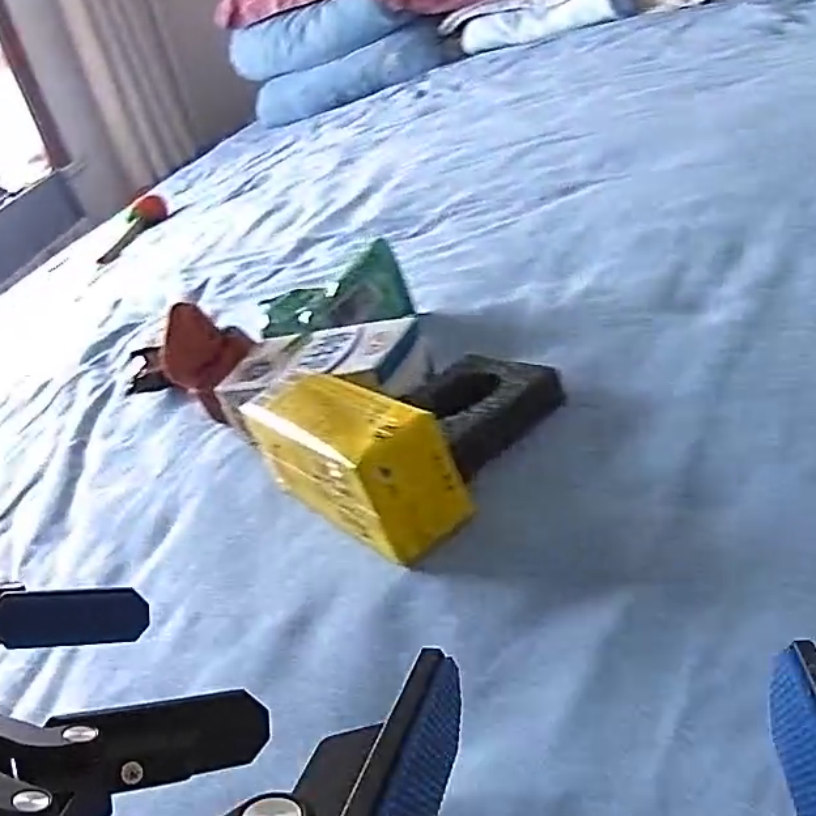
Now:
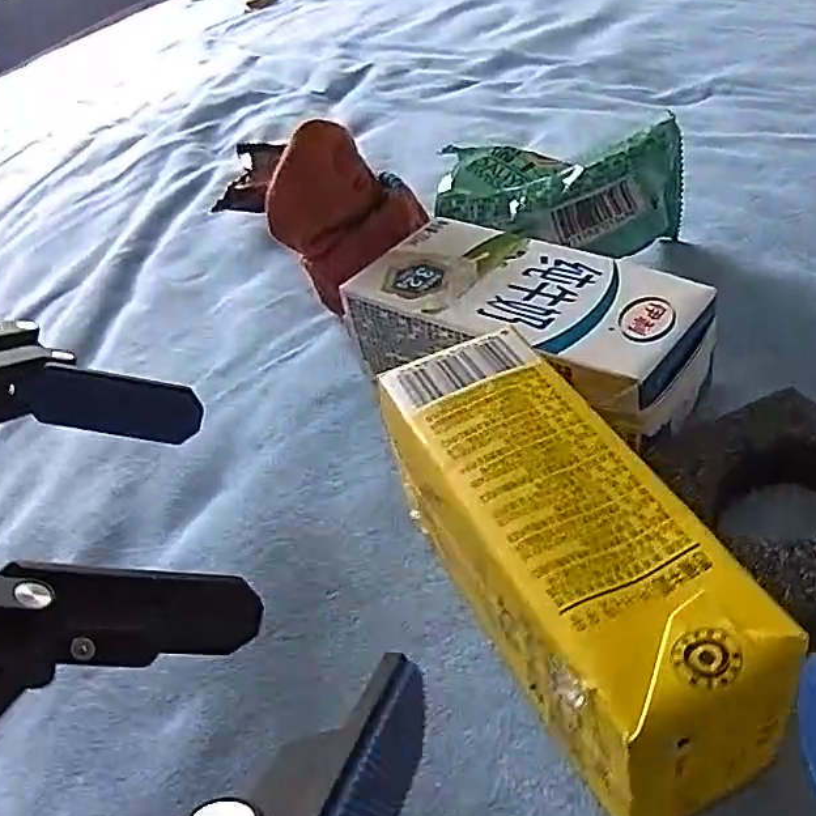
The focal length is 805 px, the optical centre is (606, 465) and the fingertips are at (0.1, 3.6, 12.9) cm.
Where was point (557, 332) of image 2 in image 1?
[333, 367]
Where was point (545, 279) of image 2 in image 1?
[324, 346]
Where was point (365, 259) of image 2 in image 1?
[226, 372]
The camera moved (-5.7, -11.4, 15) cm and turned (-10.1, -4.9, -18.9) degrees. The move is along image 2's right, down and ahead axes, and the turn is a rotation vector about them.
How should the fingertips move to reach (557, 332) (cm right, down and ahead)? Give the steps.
Same point in image 1: (333, 367)
Lens distortion: too large to triangulate
Depth ≈ 22.1 cm
Right of the camera = (x - centre x) · depth / focal length = (557 - 606) · 22.1 / 805 = -1.3 cm
Down from the camera = (y - centre y) · depth / focal length = (332 - 465) · 22.1 / 805 = -3.7 cm
From the fingertips = (right, down, depth) - fingertips = (-1.3, -3.7, 22.1) - (0.1, 3.6, 12.9) = (-1.4, -7.3, 9.2) cm
Is that point where the fingertips would close? no
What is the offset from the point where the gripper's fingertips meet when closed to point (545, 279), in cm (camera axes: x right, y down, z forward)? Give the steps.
Same point in image 1: (324, 346)
Lens distortion: too large to triangulate
Depth ≈ 24.3 cm
Right of the camera = (x - centre x) · depth / focal length = (545 - 606) · 24.3 / 805 = -1.8 cm
Down from the camera = (y - centre y) · depth / focal length = (279 - 465) · 24.3 / 805 = -5.6 cm
From the fingertips = (right, down, depth) - fingertips = (-1.8, -5.6, 24.3) - (0.1, 3.6, 12.9) = (-1.9, -9.2, 11.4) cm
Is that point where the fingertips would close? no
